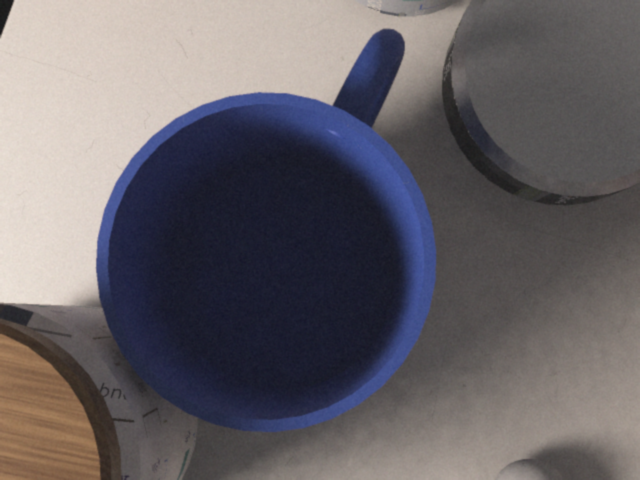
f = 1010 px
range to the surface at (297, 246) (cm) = 35.8
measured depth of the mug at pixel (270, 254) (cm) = 35.8
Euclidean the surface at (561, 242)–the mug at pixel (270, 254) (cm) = 10.4
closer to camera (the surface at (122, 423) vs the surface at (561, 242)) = surface at (122, 423)
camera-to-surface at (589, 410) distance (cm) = 35.8
